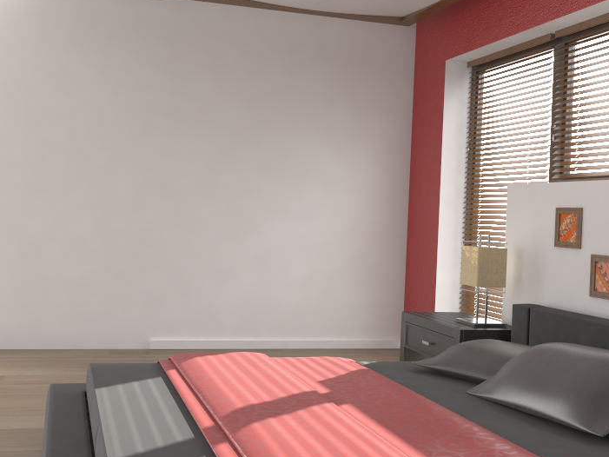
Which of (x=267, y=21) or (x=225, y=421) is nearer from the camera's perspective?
(x=225, y=421)

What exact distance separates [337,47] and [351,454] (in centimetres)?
415

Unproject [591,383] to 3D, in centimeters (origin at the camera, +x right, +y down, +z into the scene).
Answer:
(93, 50, 256)

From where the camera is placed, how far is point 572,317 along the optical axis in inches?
140

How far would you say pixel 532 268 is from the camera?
4165 mm

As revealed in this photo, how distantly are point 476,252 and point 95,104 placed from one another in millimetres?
2725

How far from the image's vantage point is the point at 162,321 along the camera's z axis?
535 centimetres

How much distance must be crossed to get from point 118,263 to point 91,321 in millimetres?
430

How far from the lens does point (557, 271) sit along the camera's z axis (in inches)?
156

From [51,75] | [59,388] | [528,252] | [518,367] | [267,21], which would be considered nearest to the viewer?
[518,367]

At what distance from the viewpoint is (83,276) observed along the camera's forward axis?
5170 mm

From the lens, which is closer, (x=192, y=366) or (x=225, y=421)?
(x=225, y=421)

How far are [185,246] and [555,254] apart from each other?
2531mm

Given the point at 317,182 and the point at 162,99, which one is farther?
the point at 317,182

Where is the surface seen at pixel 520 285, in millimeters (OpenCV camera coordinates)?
(1181, 310, 4267)

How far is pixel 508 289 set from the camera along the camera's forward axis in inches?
172

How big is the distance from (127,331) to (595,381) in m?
3.48

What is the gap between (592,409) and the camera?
2.48m

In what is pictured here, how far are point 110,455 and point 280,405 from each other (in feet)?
2.02

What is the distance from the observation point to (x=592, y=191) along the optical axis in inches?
147

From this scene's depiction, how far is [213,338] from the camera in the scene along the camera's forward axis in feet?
17.9

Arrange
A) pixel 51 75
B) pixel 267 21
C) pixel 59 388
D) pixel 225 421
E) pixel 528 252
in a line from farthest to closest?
pixel 267 21
pixel 51 75
pixel 528 252
pixel 59 388
pixel 225 421

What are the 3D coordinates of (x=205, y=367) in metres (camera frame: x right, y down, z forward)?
(-0.38, 0.54, 2.98)
